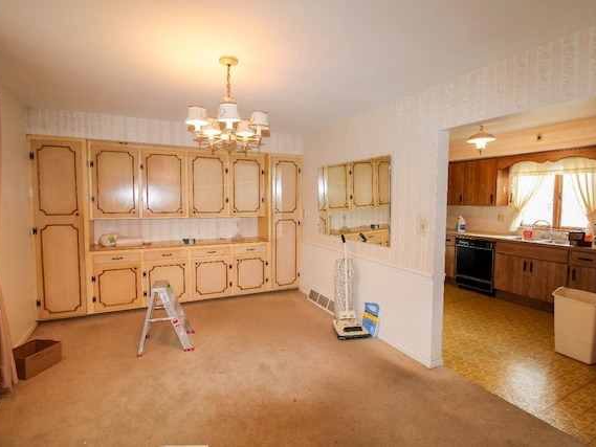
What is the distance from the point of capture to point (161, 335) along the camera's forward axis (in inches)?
139

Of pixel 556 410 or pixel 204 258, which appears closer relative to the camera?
pixel 556 410

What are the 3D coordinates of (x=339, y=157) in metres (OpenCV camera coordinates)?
(0.55, -0.87, 4.26)

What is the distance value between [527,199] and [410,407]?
4414 millimetres

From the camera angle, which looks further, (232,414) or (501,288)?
(501,288)

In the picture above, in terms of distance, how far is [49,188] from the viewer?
374 cm

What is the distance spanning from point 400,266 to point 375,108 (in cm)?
175

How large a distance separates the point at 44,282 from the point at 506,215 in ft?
22.7

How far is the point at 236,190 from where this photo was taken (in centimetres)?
485

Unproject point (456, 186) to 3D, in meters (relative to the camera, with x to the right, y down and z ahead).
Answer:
(2.94, -0.68, 6.07)

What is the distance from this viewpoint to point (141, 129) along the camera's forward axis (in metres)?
4.16

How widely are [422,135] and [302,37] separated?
5.08 ft

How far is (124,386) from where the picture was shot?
254 cm

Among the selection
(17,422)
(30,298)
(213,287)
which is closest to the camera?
(17,422)

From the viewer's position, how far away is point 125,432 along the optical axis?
2.04 metres

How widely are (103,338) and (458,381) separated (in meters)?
3.53

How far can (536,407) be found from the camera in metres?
2.44

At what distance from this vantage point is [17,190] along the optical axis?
331cm

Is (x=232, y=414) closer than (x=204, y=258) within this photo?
Yes

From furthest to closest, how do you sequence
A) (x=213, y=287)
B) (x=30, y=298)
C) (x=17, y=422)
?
1. (x=213, y=287)
2. (x=30, y=298)
3. (x=17, y=422)

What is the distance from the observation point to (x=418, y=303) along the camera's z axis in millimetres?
3064

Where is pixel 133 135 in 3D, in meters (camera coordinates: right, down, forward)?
(-2.16, -1.15, 4.12)

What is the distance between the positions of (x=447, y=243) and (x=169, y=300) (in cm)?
483
